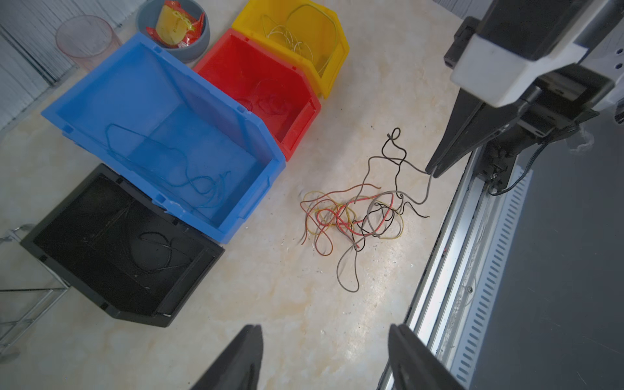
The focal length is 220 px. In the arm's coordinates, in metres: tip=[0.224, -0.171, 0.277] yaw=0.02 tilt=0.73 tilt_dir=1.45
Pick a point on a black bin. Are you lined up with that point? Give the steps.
Black bin: at (187, 291)
Spot straight below the gripper: (299, 284)
Error right in the picture ≈ -0.155 m
Error up in the picture ≈ -0.003 m
Picture right, in the arm's axes = (cos(yaw), sin(yaw)) = (cos(0.02), sin(0.02)) = (1.000, 0.020)
Picture up, in the arm's axes = (-sin(yaw), cos(yaw)) = (-0.020, 1.000)
Move = error right · picture right + error up · picture up = -0.155 · (1.000, 0.020) + (-0.003) · (-0.020, 1.000) = (-0.155, -0.006) m
Target = tip + move = (0.224, -0.171) + (-0.155, -0.006) = (0.069, -0.177) m
Distance to move = √((-0.155)² + (-0.006)²) = 0.155 m
Lined up (within 0.02 m)? 0.155 ≥ 0.02, so no
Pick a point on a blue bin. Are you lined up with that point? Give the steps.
Blue bin: at (260, 138)
Spot straight below the gripper: (299, 284)
Error right in the picture ≈ -0.059 m
Error up in the picture ≈ 0.187 m
Picture right, in the arm's axes = (cos(yaw), sin(yaw)) = (cos(0.02), sin(0.02)) = (1.000, 0.020)
Picture up, in the arm's axes = (-sin(yaw), cos(yaw)) = (-0.020, 1.000)
Move = error right · picture right + error up · picture up = -0.059 · (1.000, 0.020) + 0.187 · (-0.020, 1.000) = (-0.063, 0.186) m
Target = tip + move = (0.224, -0.171) + (-0.063, 0.186) = (0.161, 0.015) m
Distance to move = √((-0.063)² + 0.186²) = 0.196 m
Lined up (within 0.02 m)? 0.196 ≥ 0.02, so no
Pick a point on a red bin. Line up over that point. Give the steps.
Red bin: at (305, 101)
Spot straight below the gripper: (299, 284)
Error right in the picture ≈ 0.004 m
Error up in the picture ≈ 0.292 m
Picture right, in the arm's axes = (cos(yaw), sin(yaw)) = (cos(0.02), sin(0.02)) = (1.000, 0.020)
Picture up, in the arm's axes = (-sin(yaw), cos(yaw)) = (-0.020, 1.000)
Move = error right · picture right + error up · picture up = 0.004 · (1.000, 0.020) + 0.292 · (-0.020, 1.000) = (-0.002, 0.292) m
Target = tip + move = (0.224, -0.171) + (-0.002, 0.292) = (0.222, 0.121) m
Distance to move = √((-0.002)² + 0.292²) = 0.292 m
Lined up before the move (within 0.02 m)? 0.292 ≥ 0.02, so no
